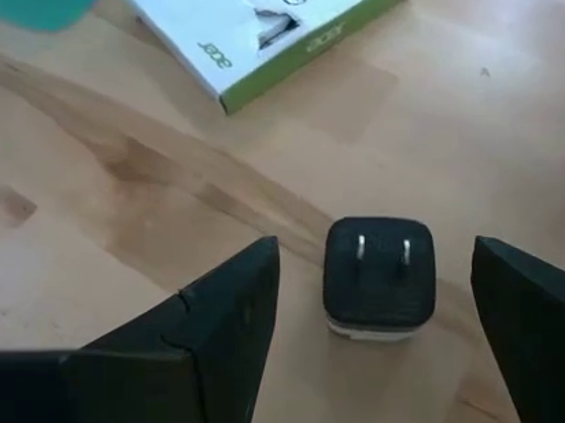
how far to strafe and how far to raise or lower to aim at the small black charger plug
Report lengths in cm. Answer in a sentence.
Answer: The alignment correction needed for the small black charger plug in the gripper's frame is 0.1 cm to the left and 1.3 cm down.
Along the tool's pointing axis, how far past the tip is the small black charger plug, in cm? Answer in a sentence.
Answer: Along where the gripper points, the separation between its tips and the small black charger plug is 0.8 cm.
